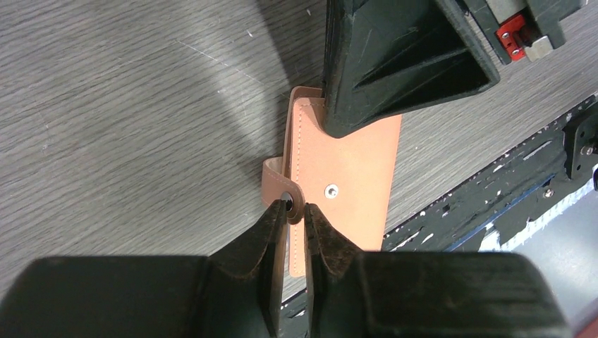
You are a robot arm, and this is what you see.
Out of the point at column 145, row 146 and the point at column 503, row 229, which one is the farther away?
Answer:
Seen from the camera, of the point at column 145, row 146 and the point at column 503, row 229 the further one is the point at column 503, row 229.
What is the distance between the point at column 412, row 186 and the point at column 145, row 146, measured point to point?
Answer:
Between the point at column 412, row 186 and the point at column 145, row 146, the distance is 19cm.
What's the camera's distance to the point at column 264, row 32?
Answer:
The camera's distance to the point at column 264, row 32 comes out to 16cm.
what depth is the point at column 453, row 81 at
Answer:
Relative to the camera, the point at column 453, row 81 sits at a depth of 12cm.
